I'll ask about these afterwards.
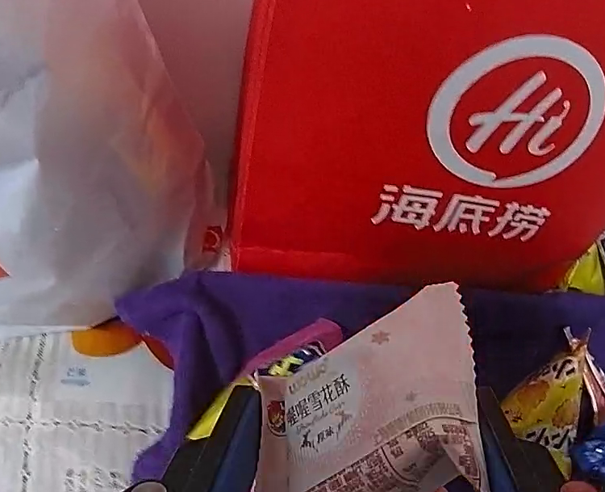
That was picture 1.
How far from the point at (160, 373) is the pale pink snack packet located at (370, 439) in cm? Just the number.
17.8
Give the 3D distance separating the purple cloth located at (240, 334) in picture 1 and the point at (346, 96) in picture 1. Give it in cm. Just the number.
13.4
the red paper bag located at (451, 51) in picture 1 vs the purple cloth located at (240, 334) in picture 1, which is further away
purple cloth
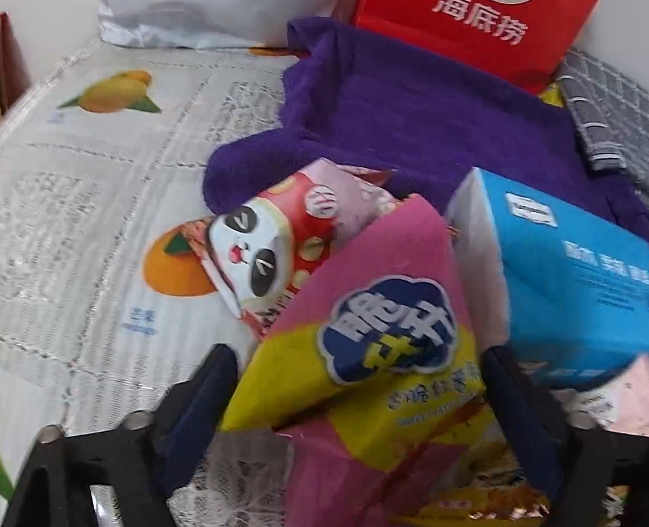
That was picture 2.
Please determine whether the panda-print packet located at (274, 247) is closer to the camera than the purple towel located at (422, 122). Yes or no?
yes
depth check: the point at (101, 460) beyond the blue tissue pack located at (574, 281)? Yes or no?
no
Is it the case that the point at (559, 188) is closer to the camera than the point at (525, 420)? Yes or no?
no
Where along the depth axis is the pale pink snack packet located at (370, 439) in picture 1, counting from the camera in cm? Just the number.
9.8
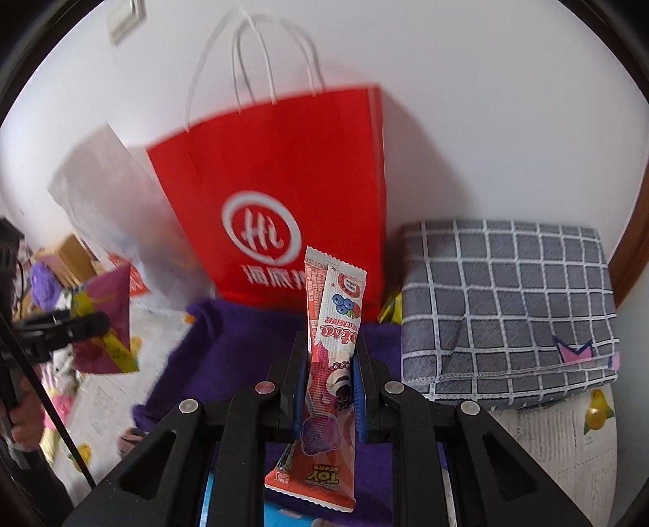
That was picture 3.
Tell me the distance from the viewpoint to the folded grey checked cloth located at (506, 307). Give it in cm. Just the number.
23.2
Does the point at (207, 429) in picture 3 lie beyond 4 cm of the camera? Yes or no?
yes
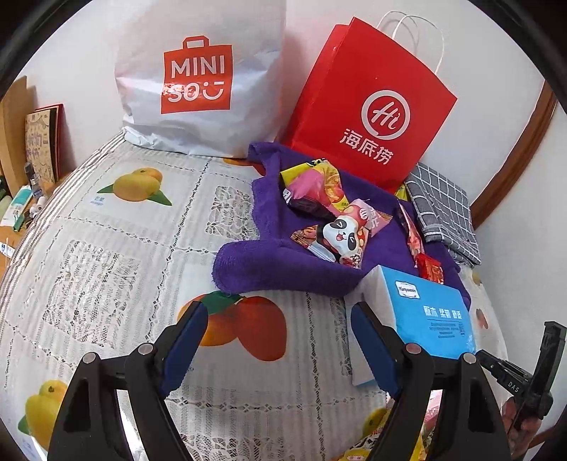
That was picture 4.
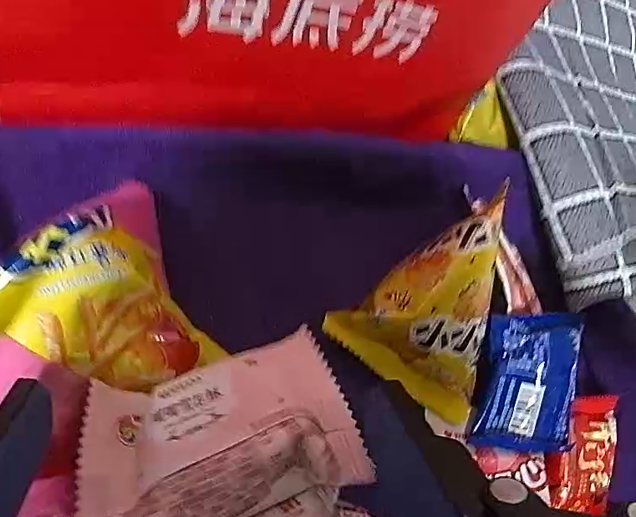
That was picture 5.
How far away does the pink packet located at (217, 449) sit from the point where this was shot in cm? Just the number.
11.6
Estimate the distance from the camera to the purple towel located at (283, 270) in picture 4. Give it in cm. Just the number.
16.5
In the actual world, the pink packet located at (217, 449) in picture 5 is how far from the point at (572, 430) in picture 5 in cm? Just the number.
17.5
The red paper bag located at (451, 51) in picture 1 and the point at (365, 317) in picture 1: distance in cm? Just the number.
15.3
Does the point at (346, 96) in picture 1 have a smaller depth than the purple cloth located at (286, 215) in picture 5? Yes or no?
yes
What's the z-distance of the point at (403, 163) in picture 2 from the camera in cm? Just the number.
21.8
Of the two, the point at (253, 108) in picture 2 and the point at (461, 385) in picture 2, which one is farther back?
point at (253, 108) in picture 2
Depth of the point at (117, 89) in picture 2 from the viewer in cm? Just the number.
20.8
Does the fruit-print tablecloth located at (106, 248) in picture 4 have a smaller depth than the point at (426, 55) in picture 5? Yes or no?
yes
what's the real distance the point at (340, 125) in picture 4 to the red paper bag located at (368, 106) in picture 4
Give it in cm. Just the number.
5.4
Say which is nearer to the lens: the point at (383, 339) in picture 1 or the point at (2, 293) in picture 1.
point at (383, 339) in picture 1
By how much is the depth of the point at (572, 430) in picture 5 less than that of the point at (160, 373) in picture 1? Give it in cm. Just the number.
4.0
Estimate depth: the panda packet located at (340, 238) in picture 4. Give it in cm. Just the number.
19.6
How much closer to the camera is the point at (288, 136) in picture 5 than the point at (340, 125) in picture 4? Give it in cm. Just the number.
7.1
